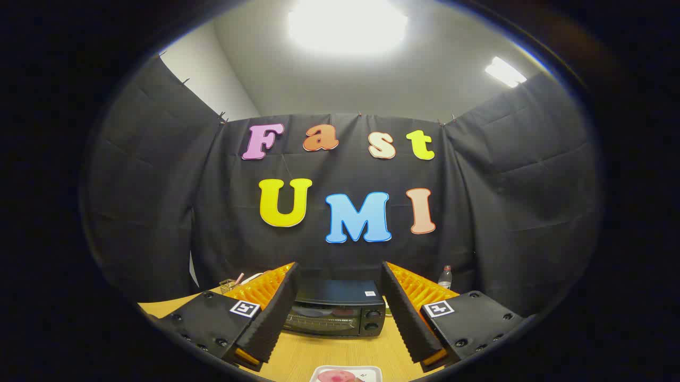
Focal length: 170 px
In camera coordinates, the point at (263, 133) has a depth of 1102 millimeters.
Between the black toaster oven @ (337, 314) and the point at (349, 124), the greater distance from the camera belongs to the point at (349, 124).
Comparing how far the point at (410, 279) and the point at (476, 165) are from the camera, the nearer is the point at (410, 279).
In camera coordinates, the point at (371, 226) has a depth of 918 millimeters.
In this image, the depth of the point at (406, 278) is roughly 109 millimeters.
